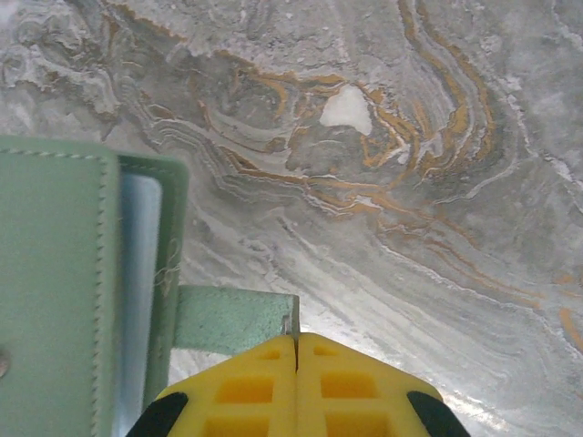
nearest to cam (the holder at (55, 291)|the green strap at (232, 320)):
The holder.
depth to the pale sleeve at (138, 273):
0.087 m.
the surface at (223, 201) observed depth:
0.168 m.
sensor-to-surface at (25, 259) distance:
0.075 m.
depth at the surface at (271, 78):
0.153 m.
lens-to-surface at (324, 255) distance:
0.152 m.
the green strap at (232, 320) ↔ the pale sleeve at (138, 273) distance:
0.030 m.
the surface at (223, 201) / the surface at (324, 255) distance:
0.054 m.
